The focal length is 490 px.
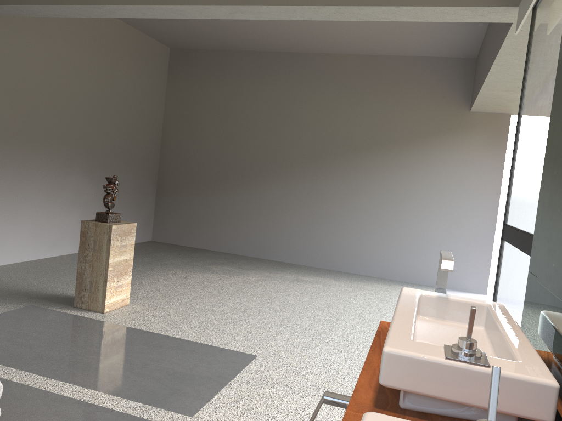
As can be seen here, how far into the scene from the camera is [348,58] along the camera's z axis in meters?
6.70

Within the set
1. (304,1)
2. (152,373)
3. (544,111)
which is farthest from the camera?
(544,111)

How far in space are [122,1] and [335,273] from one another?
14.2 ft

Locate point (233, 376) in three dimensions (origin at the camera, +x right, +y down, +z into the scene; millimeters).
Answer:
(-282, 1015, 2890)

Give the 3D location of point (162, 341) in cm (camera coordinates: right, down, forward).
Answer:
(-81, 93, 334)

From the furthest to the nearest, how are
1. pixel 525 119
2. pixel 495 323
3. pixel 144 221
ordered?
pixel 144 221
pixel 525 119
pixel 495 323

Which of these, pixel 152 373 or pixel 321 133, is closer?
pixel 152 373

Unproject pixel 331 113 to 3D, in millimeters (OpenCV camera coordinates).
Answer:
(700, -1290, 6781)

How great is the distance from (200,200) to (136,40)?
2420 millimetres

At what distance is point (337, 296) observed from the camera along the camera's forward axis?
5257 mm

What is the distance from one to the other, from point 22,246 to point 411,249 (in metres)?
4.70

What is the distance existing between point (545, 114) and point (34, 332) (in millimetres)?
6255

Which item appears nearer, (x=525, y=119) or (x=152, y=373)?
(x=152, y=373)

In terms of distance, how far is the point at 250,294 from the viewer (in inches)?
193

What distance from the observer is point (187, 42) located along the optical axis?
7029 millimetres

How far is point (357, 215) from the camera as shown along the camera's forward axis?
671 cm

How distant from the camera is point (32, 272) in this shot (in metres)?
4.84

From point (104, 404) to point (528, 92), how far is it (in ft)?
20.0

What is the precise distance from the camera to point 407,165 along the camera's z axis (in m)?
6.50

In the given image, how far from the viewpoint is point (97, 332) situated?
11.0ft

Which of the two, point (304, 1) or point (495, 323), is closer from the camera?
point (495, 323)

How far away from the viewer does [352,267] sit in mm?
6740

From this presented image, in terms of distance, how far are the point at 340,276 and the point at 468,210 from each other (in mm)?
1865
